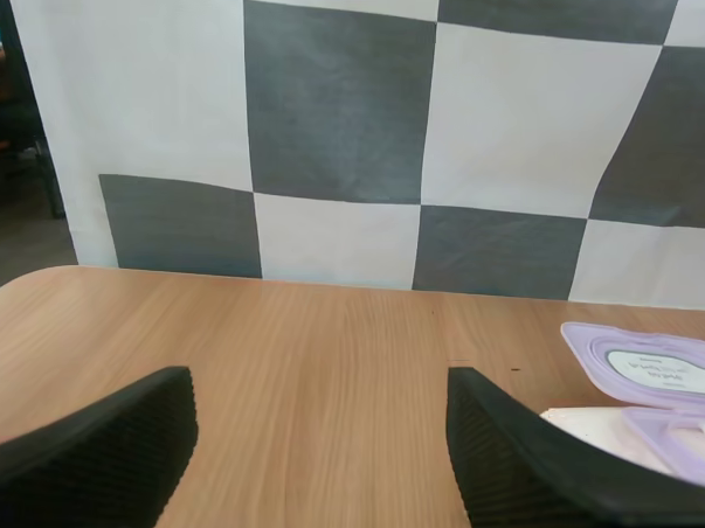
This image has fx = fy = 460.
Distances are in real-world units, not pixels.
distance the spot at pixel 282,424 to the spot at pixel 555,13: 0.339 metres.
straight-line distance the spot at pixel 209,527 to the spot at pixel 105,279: 0.303 metres.
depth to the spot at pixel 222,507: 0.247 metres.
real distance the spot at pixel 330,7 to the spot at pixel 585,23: 0.187 metres.
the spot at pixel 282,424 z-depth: 0.297 metres.
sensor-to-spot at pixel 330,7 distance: 0.351 metres.
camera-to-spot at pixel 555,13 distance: 0.312 metres.
